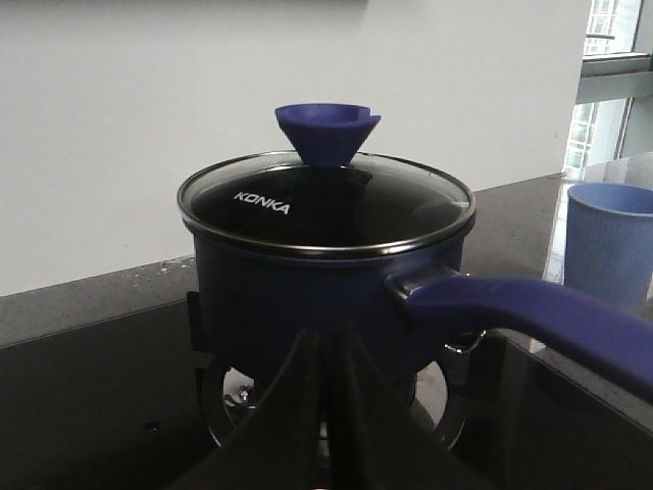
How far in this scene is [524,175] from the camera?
0.79 meters

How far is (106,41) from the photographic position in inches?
17.04

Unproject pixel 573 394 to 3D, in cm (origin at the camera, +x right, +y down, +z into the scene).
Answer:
(17.0, 11.9, 34.8)

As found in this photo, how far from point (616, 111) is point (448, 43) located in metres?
1.24

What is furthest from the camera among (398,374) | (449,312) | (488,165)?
(488,165)

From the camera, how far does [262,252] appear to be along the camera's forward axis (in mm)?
230

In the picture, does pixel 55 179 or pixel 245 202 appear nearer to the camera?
pixel 245 202

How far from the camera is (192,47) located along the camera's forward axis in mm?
471

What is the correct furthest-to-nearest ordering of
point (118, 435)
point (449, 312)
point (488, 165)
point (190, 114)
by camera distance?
1. point (488, 165)
2. point (190, 114)
3. point (118, 435)
4. point (449, 312)

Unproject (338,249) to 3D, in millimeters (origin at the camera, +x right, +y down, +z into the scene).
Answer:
(5, 12, 221)

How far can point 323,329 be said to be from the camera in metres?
0.24

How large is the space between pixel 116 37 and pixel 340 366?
17.04 inches

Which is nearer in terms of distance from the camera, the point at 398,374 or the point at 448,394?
the point at 398,374

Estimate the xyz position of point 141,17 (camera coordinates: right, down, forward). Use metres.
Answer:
(-0.162, -0.178, 0.440)

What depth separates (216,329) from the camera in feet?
0.90

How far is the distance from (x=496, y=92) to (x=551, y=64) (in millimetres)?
111

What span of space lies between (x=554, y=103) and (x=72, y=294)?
0.70m

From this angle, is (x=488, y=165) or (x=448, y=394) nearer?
(x=448, y=394)

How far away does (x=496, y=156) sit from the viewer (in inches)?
29.21

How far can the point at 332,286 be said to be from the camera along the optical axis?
22.9 cm

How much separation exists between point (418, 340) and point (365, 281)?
4.9cm

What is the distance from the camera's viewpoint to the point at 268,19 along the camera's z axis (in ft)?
1.63

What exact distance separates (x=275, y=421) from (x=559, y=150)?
852mm
